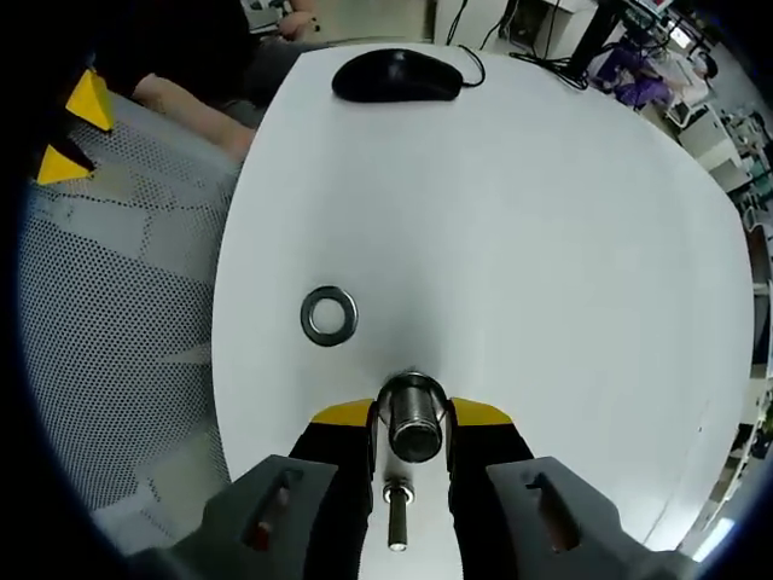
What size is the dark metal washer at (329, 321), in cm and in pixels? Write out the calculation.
Real span ~ 3.6 cm
Opposite edges: (329, 285), (329, 346)
Span in pixels = 346 - 285 = 61 px
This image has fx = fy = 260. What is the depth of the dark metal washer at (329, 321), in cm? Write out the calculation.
Depth = focal length * real span / span in pixels = 260 * 3.6 / 61 = 15.3 cm
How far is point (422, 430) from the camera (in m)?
0.078
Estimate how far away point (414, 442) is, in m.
0.077
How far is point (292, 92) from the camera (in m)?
0.178
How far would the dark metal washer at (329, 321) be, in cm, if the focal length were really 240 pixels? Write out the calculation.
Depth = focal length * real span / span in pixels = 240 * 3.6 / 61 = 14.2 cm
